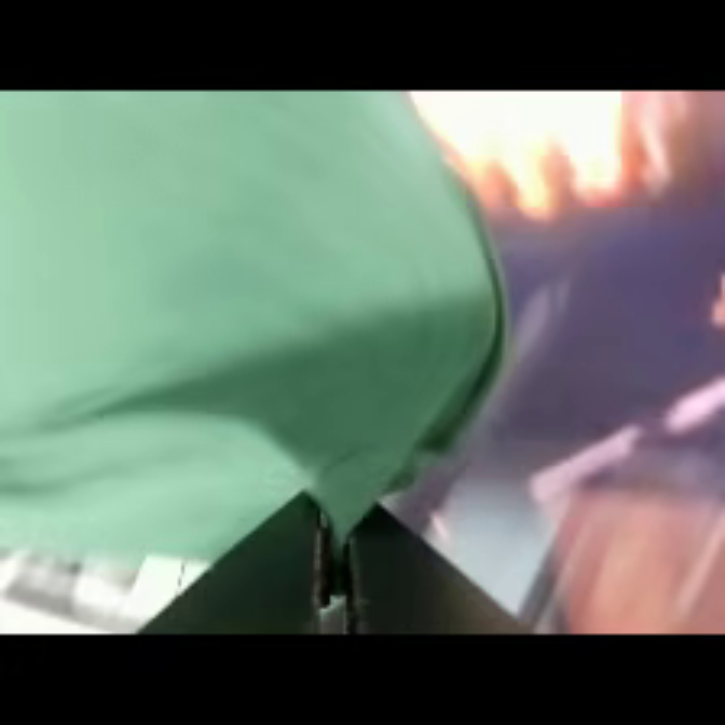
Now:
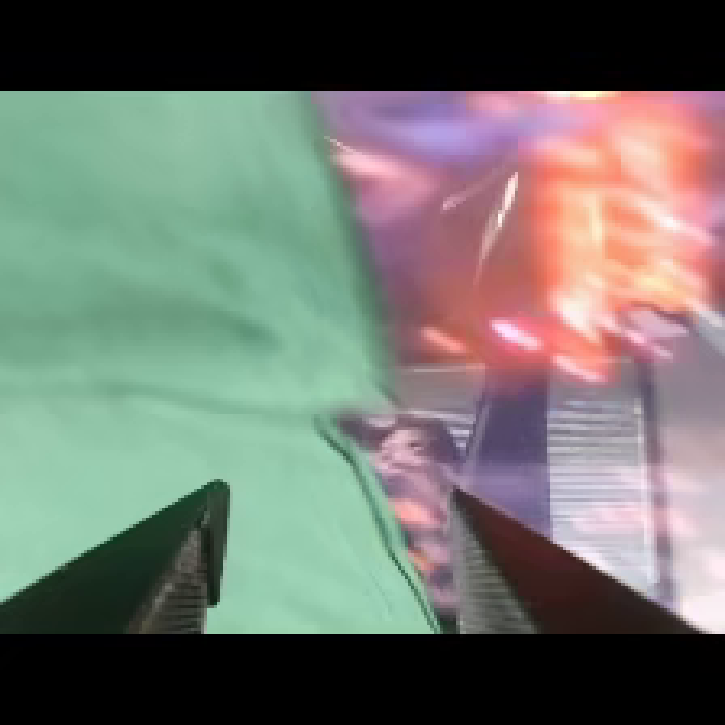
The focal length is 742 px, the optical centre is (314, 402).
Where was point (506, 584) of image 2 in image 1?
on the gripper
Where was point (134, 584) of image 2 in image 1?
on the gripper
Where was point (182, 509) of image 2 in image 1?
on the gripper
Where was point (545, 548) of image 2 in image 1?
on the gripper
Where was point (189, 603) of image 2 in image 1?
on the gripper
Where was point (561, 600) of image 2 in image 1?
on the gripper
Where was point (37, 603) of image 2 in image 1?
on the gripper
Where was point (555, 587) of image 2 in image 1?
on the gripper
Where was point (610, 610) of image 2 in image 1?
on the gripper
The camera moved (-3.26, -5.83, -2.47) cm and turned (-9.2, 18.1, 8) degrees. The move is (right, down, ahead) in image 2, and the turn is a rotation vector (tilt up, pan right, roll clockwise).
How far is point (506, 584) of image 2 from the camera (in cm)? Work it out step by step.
Same point in image 1: it moves with the camera, so can't triangulate
Depth by eye ≈ 12.4 cm
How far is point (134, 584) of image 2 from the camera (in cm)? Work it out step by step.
Same point in image 1: it moves with the camera, so can't triangulate
Depth by eye ≈ 11.2 cm
